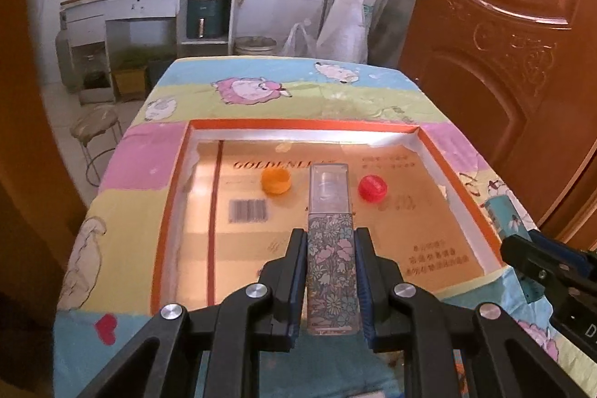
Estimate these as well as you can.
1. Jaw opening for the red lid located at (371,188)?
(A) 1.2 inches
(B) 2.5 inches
(A) 1.2 inches
